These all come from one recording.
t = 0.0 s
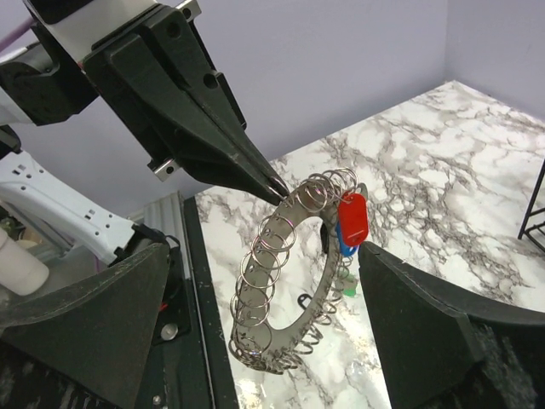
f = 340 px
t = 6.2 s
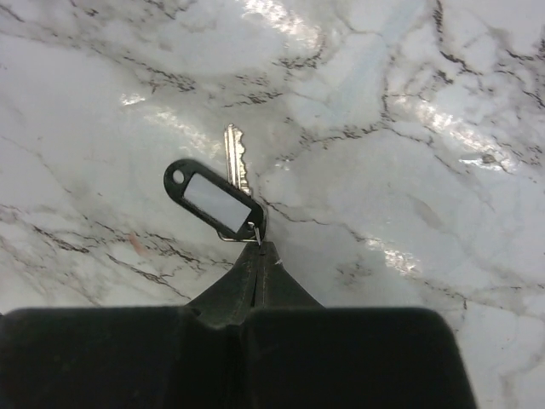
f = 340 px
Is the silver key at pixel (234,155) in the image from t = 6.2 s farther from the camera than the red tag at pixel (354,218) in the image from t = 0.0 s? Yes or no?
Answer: No.
